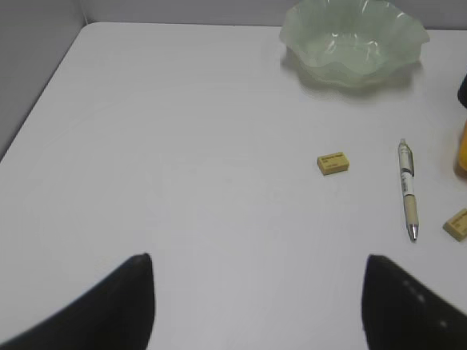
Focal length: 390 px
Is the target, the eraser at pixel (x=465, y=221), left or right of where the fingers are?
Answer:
right
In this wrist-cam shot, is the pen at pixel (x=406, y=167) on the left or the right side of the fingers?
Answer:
right
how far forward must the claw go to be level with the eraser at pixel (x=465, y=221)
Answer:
261 mm
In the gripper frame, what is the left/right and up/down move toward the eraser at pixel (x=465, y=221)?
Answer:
right: 218 mm, down: 115 mm
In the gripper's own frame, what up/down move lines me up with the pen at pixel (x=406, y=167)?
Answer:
down: 81 mm
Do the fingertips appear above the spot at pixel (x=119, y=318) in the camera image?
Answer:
yes
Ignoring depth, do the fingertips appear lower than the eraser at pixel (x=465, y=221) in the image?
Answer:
yes
